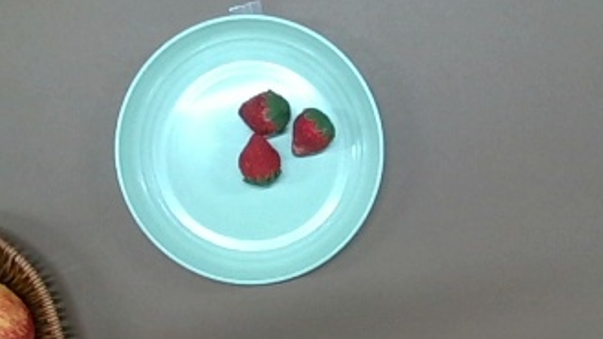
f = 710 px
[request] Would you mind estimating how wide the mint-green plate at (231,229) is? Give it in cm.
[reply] 19.8 centimeters
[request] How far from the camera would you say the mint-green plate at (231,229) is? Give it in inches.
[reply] I'd estimate 21.5 inches.
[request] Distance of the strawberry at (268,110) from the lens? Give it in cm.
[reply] Somewhere near 51.0 centimeters.
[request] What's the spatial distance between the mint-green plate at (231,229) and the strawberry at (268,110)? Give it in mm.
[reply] Around 97 millimeters, point to point.
